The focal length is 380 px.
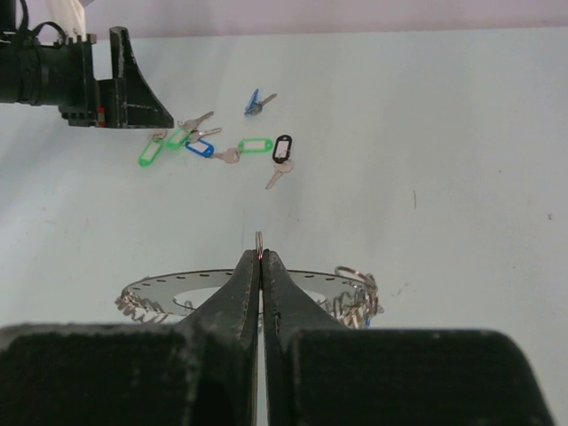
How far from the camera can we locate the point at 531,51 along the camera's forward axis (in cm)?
55.4

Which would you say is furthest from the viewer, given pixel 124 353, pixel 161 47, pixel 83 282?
pixel 161 47

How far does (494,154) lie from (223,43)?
45.9cm

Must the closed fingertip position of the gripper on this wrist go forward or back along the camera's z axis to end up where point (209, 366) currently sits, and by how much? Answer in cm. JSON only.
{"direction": "back", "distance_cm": 11.6}

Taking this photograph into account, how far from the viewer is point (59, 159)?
561mm

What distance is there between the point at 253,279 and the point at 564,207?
0.45 metres

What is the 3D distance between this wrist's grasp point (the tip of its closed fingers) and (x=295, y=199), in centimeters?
33.2

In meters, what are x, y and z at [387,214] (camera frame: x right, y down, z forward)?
(0.120, 0.002, 0.453)

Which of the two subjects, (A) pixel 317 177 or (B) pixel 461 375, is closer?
(B) pixel 461 375

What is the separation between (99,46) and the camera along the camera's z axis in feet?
2.28

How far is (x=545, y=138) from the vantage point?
480 millimetres

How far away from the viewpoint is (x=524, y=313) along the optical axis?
382 millimetres

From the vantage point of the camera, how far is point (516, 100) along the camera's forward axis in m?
0.51

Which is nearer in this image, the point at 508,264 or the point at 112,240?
the point at 508,264

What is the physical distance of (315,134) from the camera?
1.725ft

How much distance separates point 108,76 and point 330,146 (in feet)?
1.36

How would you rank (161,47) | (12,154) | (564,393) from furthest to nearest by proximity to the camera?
(161,47) → (12,154) → (564,393)

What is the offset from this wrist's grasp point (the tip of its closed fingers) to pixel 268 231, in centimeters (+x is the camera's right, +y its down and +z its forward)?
(-1.1, 0.4, 31.0)

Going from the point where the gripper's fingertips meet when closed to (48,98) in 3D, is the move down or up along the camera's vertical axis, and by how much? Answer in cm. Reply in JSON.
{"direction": "up", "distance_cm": 13.3}

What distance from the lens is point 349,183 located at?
0.48 m

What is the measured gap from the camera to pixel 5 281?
46.6 centimetres

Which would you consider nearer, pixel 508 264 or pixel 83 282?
pixel 508 264

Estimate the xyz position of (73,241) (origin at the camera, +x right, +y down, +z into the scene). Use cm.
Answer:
(-27.7, 3.8, 48.4)

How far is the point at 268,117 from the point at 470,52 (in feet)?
1.01

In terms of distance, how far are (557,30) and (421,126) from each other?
0.27 m

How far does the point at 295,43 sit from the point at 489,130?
0.32 meters

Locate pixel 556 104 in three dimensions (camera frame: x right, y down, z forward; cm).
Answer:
(34.8, -13.9, 50.3)
